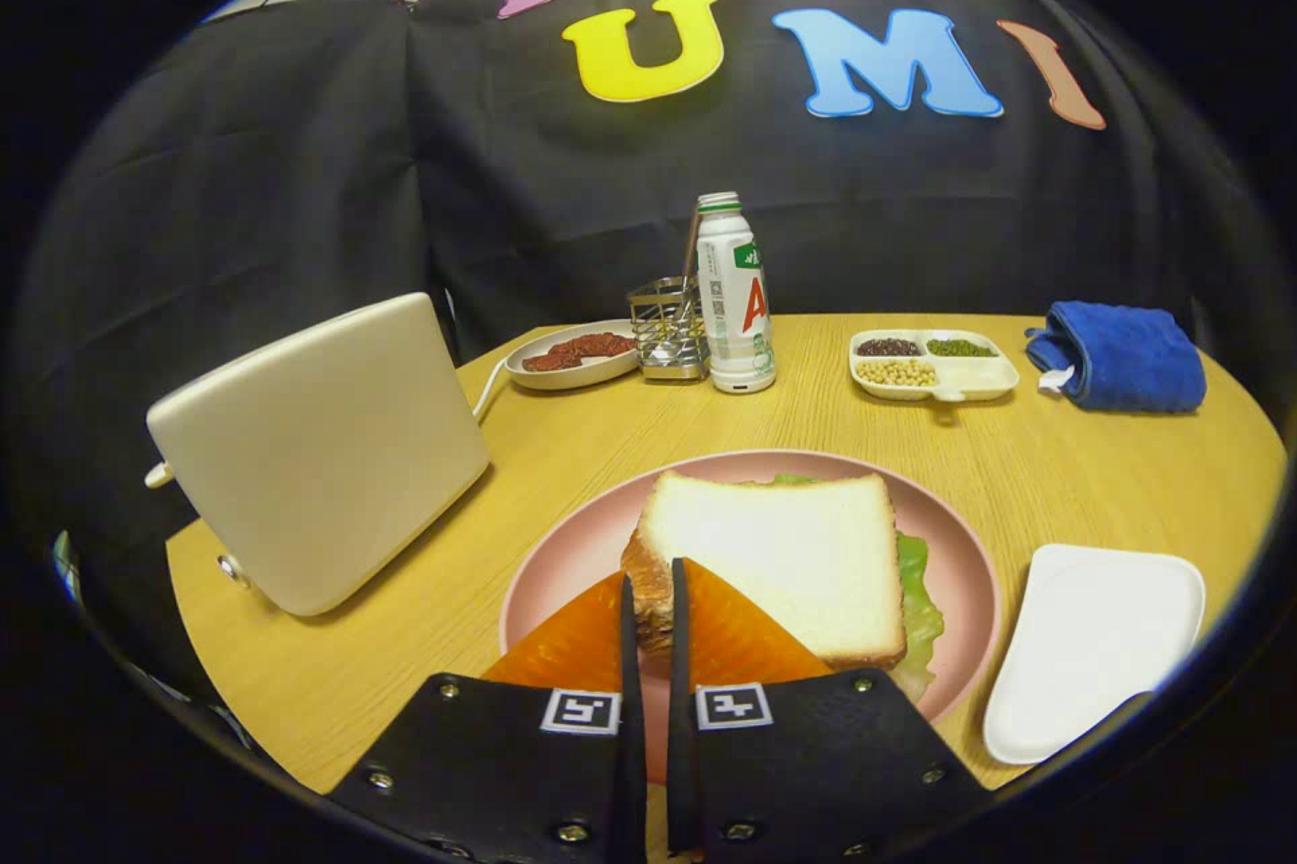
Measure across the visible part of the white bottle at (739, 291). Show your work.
True size ≈ 5.9 cm
Edges: (698, 298), (765, 288)
Size in the image = √((765 - 698)² + (298 - 288)²) = 68 px
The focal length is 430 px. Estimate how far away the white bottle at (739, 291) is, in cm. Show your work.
Distance = focal length · true size / size in the image = 430 · 5.9 / 68 = 37.3 cm
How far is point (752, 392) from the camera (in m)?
0.389
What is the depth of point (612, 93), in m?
0.574
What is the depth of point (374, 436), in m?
0.215
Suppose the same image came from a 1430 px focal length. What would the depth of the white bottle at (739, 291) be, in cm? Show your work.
Distance = focal length · true size / size in the image = 1430 · 5.9 / 68 = 124.1 cm
